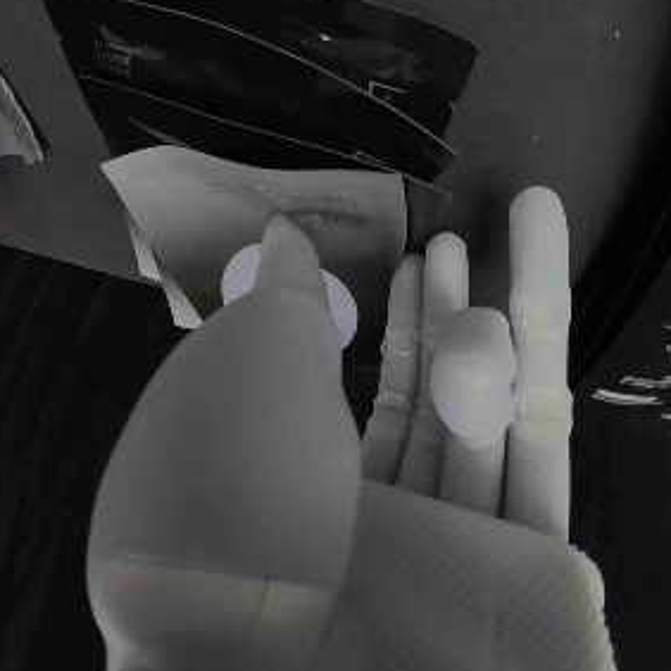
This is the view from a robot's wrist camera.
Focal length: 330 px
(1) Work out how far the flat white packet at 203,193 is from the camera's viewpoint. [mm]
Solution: 120 millimetres
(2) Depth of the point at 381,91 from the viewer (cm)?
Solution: 8.4 centimetres
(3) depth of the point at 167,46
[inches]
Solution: 3.1 inches
